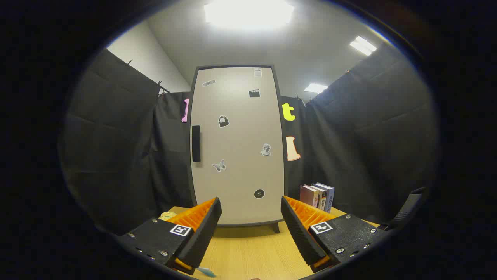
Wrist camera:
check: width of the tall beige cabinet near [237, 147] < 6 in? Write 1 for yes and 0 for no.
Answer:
0
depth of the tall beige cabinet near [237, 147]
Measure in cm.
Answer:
40.6 cm
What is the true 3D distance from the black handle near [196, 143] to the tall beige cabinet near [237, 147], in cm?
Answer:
13.4 cm
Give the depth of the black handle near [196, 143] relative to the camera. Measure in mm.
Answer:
384 mm
